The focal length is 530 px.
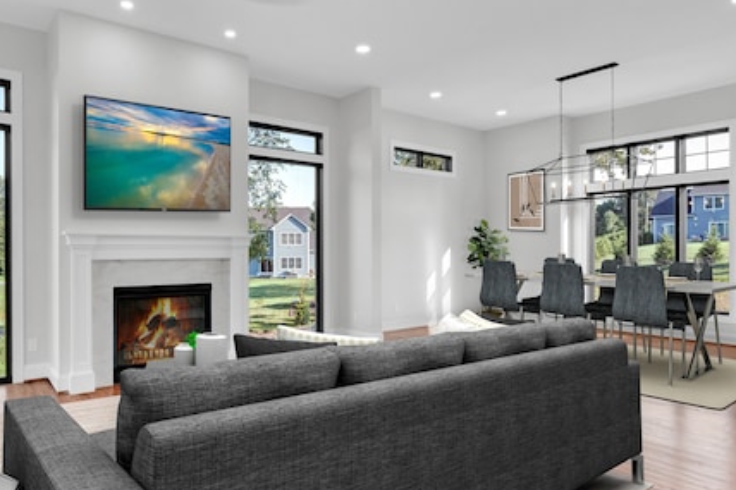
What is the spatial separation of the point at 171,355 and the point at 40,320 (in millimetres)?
1142

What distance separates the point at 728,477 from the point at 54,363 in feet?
15.1

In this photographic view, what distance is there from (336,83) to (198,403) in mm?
5276

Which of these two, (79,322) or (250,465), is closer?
(250,465)

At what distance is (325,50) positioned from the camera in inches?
201

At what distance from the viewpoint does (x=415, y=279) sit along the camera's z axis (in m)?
7.69

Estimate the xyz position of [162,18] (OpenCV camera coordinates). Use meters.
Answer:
(-1.68, -1.85, 4.18)

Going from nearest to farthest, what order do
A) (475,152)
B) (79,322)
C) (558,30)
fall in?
(79,322)
(558,30)
(475,152)

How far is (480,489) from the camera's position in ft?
6.33

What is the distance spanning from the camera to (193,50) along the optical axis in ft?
15.4

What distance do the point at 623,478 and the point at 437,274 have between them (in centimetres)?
525

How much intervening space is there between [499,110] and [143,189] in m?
5.08

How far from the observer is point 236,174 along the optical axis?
197 inches

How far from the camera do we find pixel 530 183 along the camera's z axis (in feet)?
26.9

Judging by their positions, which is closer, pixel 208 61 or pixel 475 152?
pixel 208 61

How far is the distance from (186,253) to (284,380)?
339 centimetres

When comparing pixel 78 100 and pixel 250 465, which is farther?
pixel 78 100

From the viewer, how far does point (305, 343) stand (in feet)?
6.48

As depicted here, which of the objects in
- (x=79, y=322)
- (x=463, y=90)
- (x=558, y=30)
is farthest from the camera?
(x=463, y=90)

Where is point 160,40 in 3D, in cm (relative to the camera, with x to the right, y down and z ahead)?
(-182, -179, 449)

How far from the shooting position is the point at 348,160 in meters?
6.55

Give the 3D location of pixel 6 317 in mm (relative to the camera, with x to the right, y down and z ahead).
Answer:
(-3043, 608, 4156)

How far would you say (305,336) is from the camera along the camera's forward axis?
2.18m
